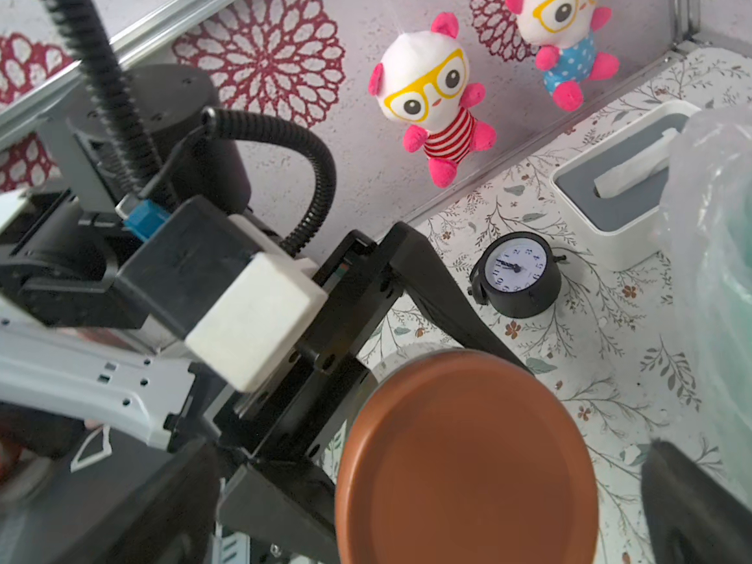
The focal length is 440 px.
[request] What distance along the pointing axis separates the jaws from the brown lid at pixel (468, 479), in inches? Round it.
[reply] about 1 inch
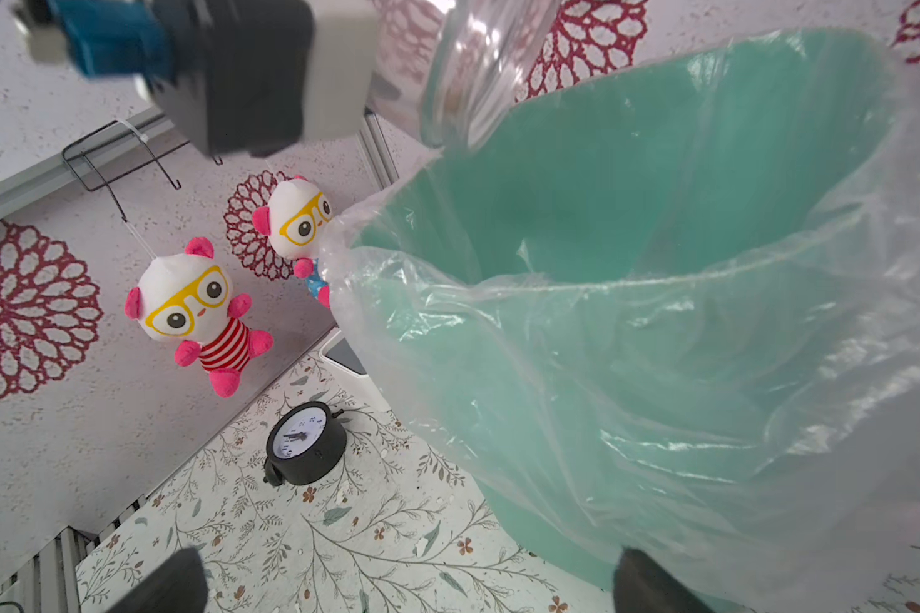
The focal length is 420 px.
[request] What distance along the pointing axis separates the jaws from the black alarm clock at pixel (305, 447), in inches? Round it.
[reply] about 12 inches
